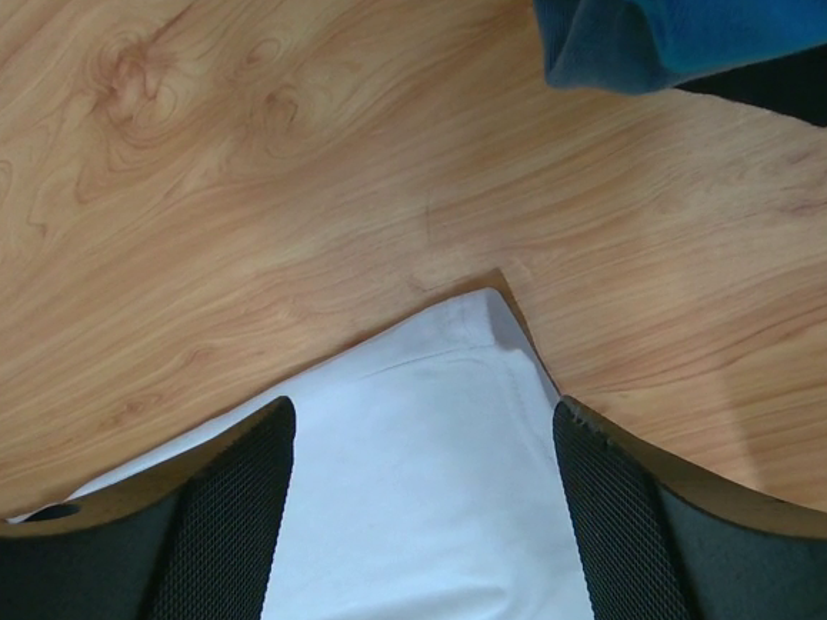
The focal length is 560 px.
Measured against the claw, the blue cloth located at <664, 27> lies right.
